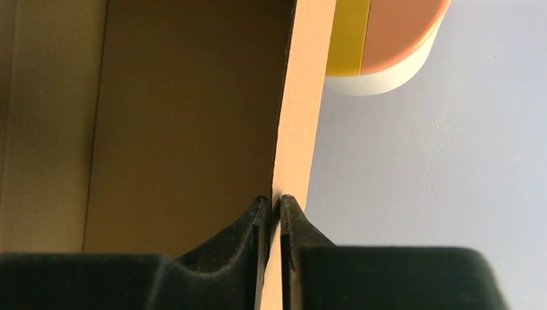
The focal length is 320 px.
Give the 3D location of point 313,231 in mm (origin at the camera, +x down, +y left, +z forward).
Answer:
(23, -12, 96)

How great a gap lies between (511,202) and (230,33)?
533mm

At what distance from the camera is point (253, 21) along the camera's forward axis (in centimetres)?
21.0

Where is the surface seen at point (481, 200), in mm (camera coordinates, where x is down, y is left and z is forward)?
(77, -351, 517)

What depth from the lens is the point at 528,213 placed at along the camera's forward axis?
0.495m

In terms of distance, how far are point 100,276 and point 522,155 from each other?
2.024 ft

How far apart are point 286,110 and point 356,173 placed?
47.1 cm

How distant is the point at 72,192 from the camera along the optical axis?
25.0 cm

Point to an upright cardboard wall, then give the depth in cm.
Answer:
[300,95], 15.6 cm

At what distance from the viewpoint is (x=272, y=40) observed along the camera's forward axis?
0.675 feet

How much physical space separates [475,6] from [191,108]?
0.489 metres

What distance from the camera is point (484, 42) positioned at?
0.483 metres

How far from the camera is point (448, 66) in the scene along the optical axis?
1.659 ft

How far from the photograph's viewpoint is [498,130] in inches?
19.45

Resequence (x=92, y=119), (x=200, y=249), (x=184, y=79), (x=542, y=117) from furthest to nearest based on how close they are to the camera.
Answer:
1. (x=542, y=117)
2. (x=92, y=119)
3. (x=184, y=79)
4. (x=200, y=249)

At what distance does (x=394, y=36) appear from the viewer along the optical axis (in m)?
0.330

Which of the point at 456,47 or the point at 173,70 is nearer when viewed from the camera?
the point at 173,70

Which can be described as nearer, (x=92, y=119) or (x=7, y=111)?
(x=7, y=111)
